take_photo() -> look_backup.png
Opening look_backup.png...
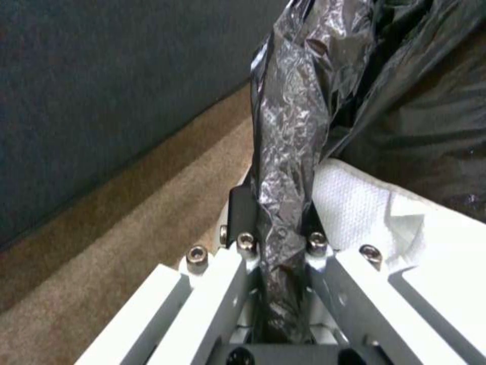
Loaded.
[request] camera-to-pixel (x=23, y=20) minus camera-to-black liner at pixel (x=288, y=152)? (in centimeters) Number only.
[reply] 4.6
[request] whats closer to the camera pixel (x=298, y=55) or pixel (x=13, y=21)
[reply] pixel (x=298, y=55)
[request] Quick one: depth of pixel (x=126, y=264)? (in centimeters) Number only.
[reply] 38.9
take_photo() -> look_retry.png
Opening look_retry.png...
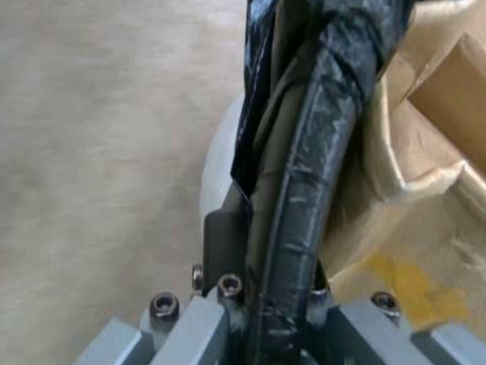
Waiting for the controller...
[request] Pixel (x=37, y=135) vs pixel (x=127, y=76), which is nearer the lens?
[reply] pixel (x=37, y=135)
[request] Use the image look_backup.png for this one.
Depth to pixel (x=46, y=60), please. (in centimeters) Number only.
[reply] 16.0
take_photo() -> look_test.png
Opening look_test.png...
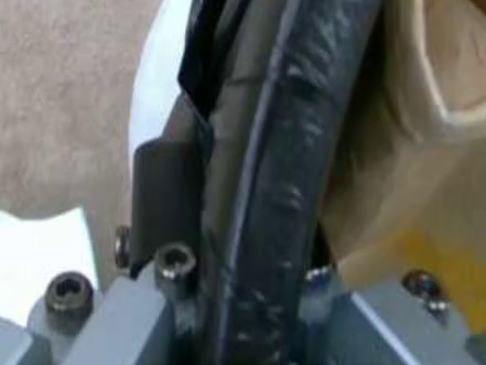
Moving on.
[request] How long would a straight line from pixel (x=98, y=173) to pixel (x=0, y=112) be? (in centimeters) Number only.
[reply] 9.1
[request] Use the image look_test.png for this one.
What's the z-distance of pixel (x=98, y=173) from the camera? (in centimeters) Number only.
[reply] 45.2
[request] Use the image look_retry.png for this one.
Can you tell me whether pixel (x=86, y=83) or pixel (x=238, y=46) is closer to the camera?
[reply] pixel (x=86, y=83)
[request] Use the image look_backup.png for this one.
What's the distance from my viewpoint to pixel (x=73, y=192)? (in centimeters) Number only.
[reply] 20.7
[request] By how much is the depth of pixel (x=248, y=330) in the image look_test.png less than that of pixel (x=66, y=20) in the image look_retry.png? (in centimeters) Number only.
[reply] 24.5
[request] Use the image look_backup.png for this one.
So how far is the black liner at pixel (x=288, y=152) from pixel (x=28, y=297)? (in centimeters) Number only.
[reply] 43.4
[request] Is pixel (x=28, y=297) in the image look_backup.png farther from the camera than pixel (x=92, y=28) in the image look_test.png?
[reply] Nope.
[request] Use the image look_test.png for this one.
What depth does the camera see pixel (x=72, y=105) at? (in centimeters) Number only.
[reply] 45.8
